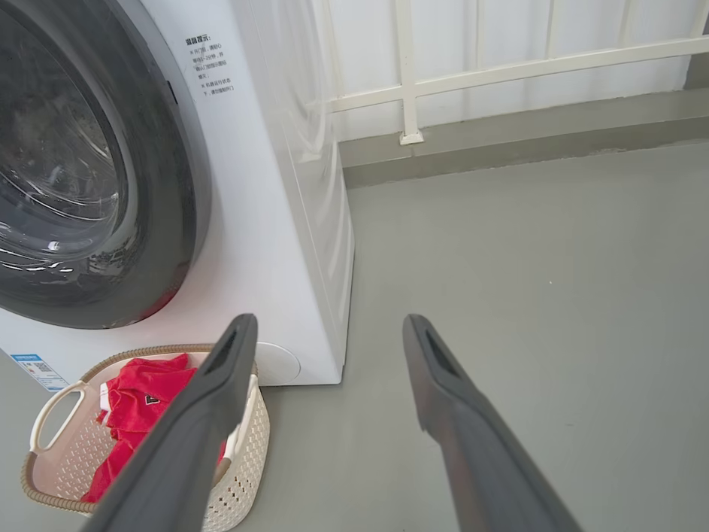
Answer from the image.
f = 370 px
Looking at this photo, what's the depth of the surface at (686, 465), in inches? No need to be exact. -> 17
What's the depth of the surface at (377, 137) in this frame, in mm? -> 1386
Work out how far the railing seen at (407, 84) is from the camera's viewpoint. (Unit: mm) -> 1187
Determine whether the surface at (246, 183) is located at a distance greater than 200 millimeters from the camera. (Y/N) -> Y
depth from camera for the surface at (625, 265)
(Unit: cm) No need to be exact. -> 74
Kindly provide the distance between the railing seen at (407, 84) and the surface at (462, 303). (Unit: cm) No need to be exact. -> 78
